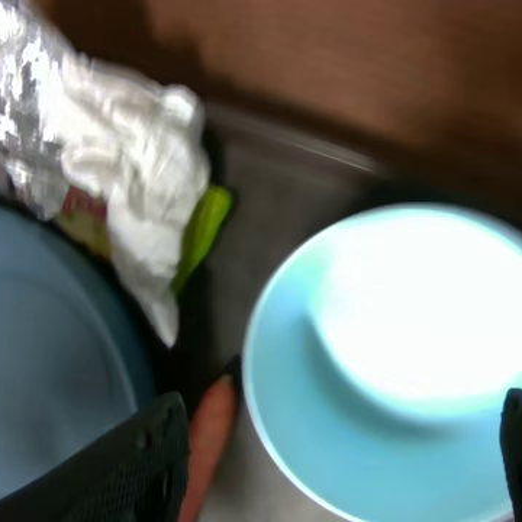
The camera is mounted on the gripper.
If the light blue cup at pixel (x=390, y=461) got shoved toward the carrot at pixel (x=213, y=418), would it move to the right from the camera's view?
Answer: No
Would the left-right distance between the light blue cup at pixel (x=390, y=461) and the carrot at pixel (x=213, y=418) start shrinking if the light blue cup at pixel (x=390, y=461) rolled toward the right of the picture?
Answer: No
